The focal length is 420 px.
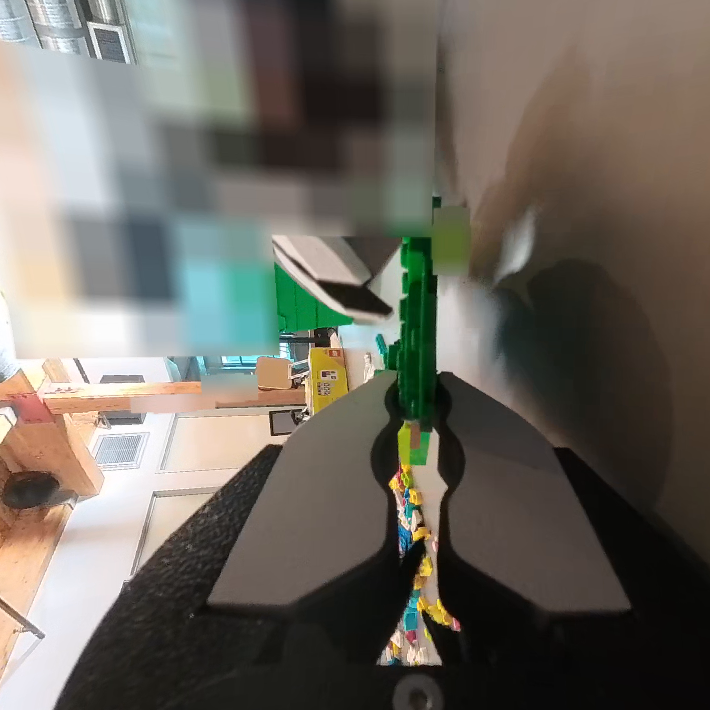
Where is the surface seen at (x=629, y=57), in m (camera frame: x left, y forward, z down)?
(-0.056, 0.086, -0.059)

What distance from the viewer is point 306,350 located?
4842 mm

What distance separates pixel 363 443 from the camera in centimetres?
9.4

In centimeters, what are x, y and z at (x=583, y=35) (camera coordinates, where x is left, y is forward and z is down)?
(-5.5, 10.2, -7.3)

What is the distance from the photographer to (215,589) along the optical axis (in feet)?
0.21

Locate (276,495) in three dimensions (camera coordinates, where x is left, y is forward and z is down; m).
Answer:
(0.014, 0.082, 0.028)

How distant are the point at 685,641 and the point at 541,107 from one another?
0.13 m

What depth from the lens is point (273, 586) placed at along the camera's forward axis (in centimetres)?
6.4

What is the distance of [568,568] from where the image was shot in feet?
0.20

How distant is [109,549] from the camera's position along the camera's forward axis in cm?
416.4

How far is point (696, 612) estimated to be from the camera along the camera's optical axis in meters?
0.05

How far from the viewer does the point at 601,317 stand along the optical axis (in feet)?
0.30

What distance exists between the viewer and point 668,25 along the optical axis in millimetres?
77
